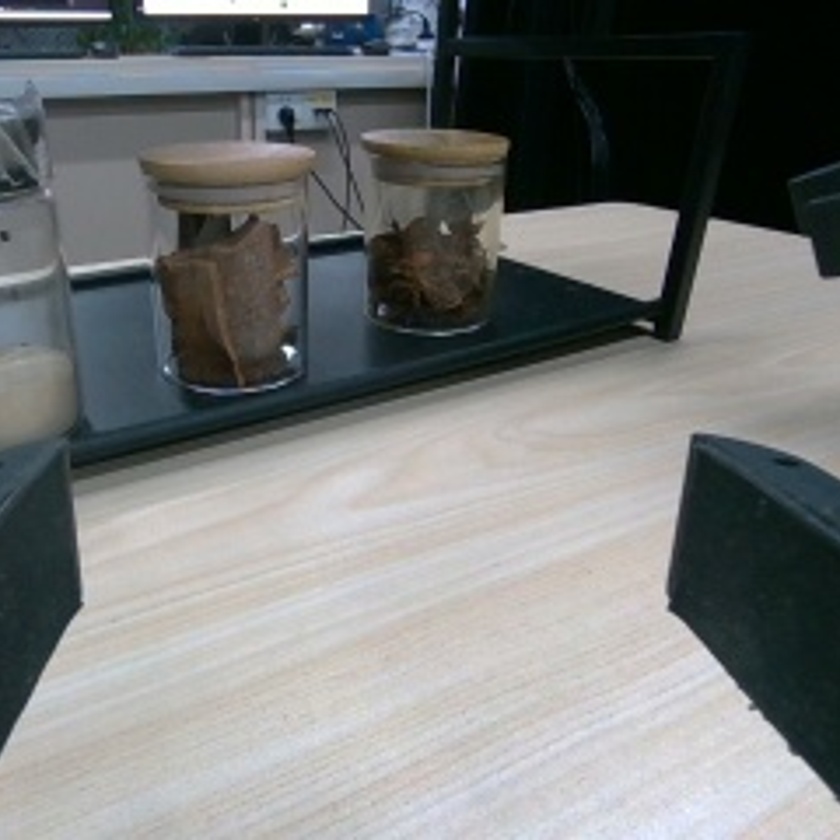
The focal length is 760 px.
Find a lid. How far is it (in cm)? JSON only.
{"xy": [239, 162], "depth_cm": 26.4}
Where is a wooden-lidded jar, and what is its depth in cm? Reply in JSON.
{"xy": [229, 243], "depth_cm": 27.6}
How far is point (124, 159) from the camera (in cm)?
159.6
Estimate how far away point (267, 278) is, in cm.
28.9
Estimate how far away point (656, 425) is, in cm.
30.0
